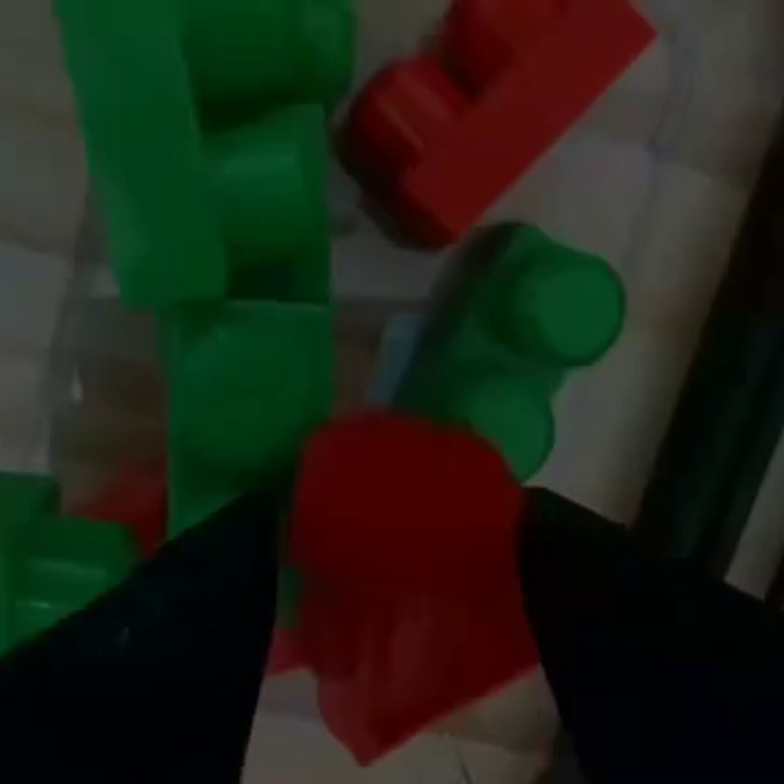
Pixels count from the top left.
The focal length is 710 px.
If a tool must reach the red block at (467, 109) from the side not facing the green block at (249, 349), is that left or right, from the camera's view?
Right.
If a level laser beam moves upward across the image from its bottom, which of the green block at (249, 349) or the red block at (467, 109) does it cross first?
The green block.
From the camera, which is not to the left of the other, the green block at (249, 349) or the red block at (467, 109)?
The red block.
If a horizontal line sweeps down the photo from its top edge, which would it touch first, the green block at (249, 349) or the red block at (467, 109)?
The red block.
